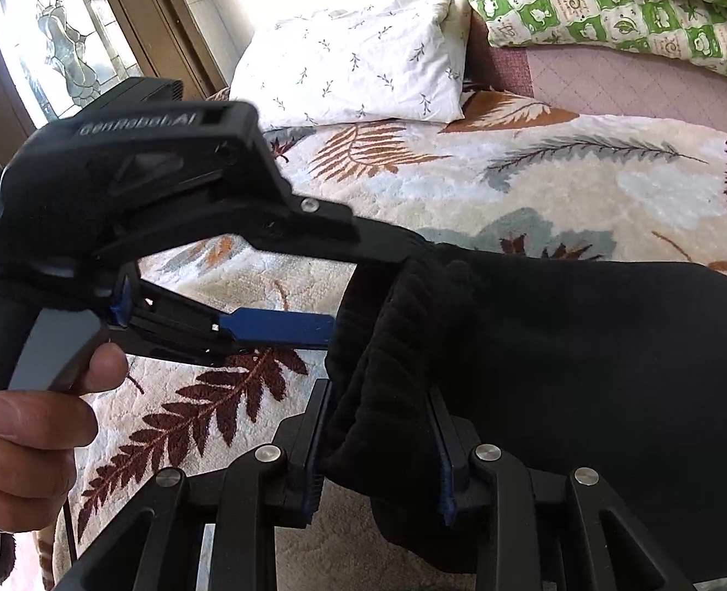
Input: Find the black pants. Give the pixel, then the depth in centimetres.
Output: (610, 363), 10.9cm
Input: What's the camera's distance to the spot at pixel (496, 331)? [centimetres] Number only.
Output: 13.4
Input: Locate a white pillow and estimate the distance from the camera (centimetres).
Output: (358, 62), 33.7cm
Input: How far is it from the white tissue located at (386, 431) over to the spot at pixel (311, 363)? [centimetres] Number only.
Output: No white tissue in view
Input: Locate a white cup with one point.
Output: Not in frame
